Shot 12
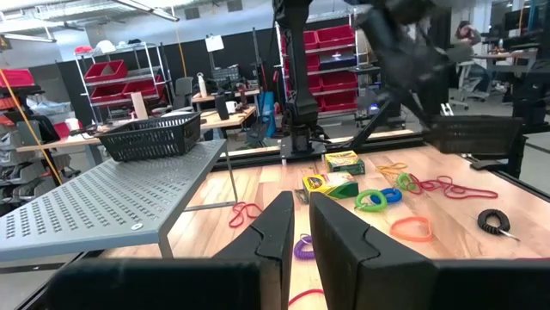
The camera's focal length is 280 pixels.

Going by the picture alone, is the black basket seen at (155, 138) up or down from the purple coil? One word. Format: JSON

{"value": "up"}

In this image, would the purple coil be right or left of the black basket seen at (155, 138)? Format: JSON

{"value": "right"}

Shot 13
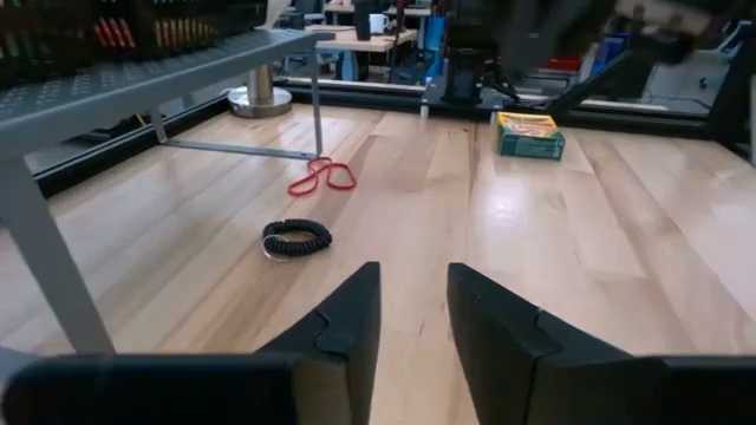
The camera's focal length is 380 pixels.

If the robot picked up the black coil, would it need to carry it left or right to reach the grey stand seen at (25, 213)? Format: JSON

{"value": "left"}

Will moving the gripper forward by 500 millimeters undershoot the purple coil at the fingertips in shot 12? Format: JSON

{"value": false}

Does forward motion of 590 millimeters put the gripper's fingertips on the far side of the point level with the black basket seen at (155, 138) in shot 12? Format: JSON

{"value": true}

